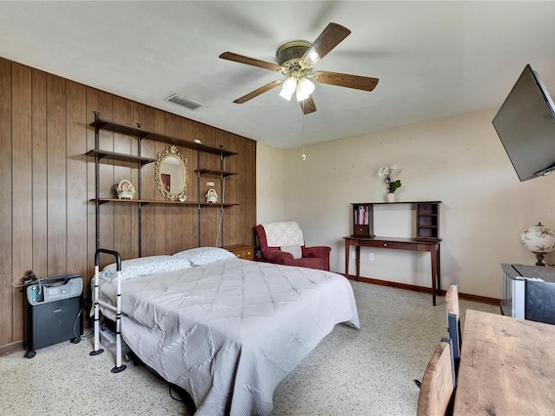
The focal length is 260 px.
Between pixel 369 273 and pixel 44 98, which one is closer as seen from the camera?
pixel 44 98

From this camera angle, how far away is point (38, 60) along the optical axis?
2180 millimetres

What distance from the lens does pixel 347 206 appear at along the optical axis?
4689 mm

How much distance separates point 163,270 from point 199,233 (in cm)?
116

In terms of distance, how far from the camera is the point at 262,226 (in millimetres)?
4407

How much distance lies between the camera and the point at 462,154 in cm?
367

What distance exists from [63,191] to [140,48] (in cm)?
156

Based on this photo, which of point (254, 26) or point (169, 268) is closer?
point (254, 26)

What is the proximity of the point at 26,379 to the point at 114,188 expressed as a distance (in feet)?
5.83

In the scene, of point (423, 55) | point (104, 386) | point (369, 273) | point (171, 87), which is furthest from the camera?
point (369, 273)

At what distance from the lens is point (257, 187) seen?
4891mm

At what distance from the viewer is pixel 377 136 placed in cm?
436

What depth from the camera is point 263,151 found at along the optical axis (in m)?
5.04

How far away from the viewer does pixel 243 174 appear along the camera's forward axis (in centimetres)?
455

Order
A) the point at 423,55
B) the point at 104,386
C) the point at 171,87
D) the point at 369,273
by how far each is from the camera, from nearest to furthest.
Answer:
the point at 104,386 → the point at 423,55 → the point at 171,87 → the point at 369,273

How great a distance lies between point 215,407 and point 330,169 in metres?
4.18

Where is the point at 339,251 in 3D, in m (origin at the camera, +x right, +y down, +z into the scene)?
(1.12, 0.79, 4.79)

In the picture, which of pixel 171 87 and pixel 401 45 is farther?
pixel 171 87

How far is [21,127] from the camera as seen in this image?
88.3 inches

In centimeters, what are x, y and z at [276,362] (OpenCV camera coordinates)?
(-1, 90, 151)

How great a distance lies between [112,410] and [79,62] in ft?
8.90

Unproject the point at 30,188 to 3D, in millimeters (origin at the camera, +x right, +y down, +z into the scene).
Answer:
(-2253, -173, 2292)

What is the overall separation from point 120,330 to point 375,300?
9.90 ft
